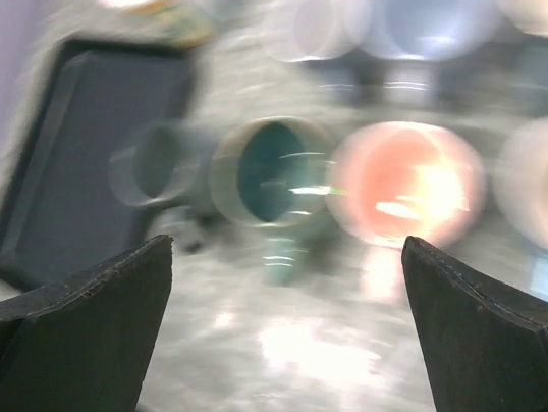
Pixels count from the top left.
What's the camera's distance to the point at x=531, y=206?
21.6 centimetres.
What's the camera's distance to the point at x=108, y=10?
56.9 centimetres.
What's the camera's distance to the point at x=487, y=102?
33.6 centimetres.
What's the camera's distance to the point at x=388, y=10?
29.7 centimetres.
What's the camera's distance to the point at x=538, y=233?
21.3 centimetres.
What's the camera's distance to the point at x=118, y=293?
11.0 centimetres.
